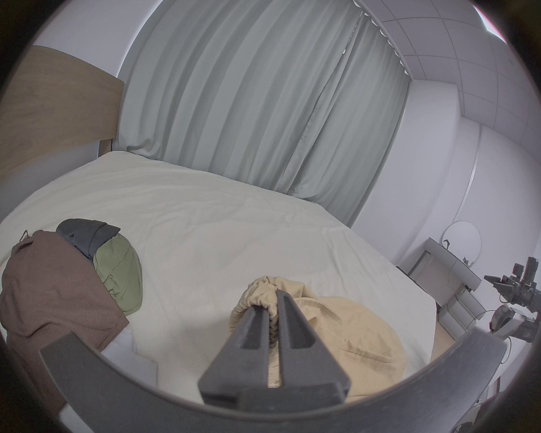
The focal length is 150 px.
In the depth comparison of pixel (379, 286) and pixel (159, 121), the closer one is pixel (379, 286).
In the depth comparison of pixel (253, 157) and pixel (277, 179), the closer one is pixel (253, 157).
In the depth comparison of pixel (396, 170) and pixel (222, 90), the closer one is pixel (222, 90).
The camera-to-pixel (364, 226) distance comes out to 185.2 centimeters.
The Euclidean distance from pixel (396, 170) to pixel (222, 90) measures 215.8 centimeters.
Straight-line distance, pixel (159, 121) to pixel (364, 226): 249.3 centimeters.
